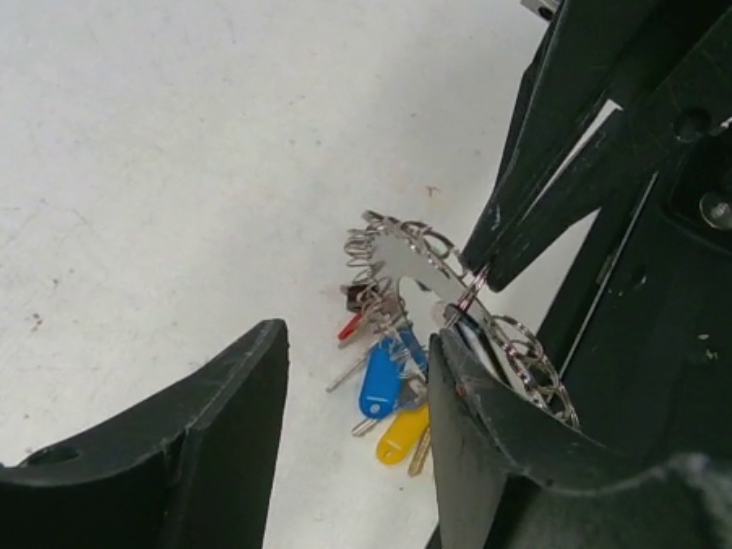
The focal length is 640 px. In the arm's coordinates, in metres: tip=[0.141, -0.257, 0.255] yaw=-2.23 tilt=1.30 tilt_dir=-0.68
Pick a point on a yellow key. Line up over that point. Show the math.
Yellow key: pixel (409, 424)
Going straight down, the gripper lands at: (334, 462)
Error right in the picture ≈ 0.043 m
Error up in the picture ≈ 0.022 m
Picture right, in the arm's axes = (cos(yaw), sin(yaw)) = (cos(-2.23), sin(-2.23)) = (-0.612, -0.790)
Picture up, in the arm's axes = (-sin(yaw), cos(yaw)) = (0.790, -0.612)
Move = error right · picture right + error up · picture up = 0.043 · (-0.612, -0.790) + 0.022 · (0.790, -0.612) = (-0.009, -0.047) m
Target = tip + move = (0.141, -0.257) + (-0.009, -0.047) = (0.132, -0.304) m
Distance to move = √((-0.009)² + (-0.047)²) = 0.048 m
Already lined up (within 0.02 m)? 0.048 ≥ 0.02, so no
